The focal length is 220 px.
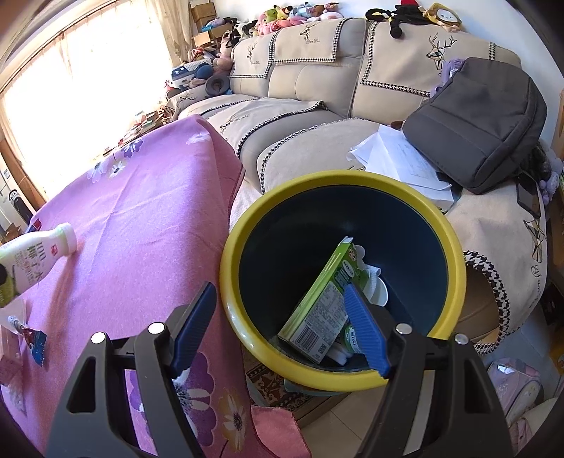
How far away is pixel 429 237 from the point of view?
0.638 ft

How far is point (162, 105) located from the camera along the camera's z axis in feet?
7.005

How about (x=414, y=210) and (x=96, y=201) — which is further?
(x=96, y=201)

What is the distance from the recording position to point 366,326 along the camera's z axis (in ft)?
0.273

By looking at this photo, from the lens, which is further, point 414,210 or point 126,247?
point 414,210

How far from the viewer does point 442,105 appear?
1.217 feet

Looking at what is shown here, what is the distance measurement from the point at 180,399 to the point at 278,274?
20.5cm

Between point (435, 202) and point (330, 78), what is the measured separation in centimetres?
91.7

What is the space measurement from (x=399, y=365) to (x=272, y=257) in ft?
0.706

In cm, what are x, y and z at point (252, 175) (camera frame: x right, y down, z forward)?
(-11.2, -22.5, 86.4)

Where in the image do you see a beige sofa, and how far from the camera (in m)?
(310,92), 1.033 m

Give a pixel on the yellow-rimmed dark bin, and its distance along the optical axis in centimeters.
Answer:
(247,218), 22.7 centimeters

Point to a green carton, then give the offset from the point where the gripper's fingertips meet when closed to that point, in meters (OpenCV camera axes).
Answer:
(324, 303), offset (0.055, 0.054, 0.125)

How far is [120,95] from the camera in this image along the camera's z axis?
1681 millimetres

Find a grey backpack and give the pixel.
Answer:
(479, 123)

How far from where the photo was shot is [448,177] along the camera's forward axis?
396 millimetres

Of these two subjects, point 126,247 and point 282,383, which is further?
point 282,383

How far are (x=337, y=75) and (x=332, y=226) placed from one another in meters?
1.005

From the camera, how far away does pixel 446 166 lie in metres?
0.359

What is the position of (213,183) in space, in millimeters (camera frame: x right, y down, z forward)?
(-79, -55, 244)

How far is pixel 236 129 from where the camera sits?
3.006 ft
